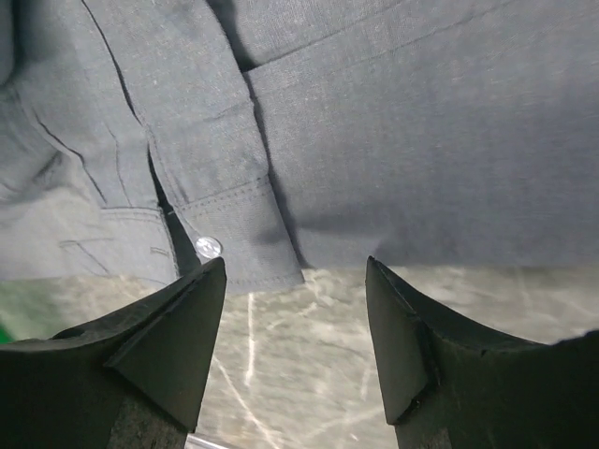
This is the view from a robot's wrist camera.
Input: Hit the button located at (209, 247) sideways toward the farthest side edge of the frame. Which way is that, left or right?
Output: right
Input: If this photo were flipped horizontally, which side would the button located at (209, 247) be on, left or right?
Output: right
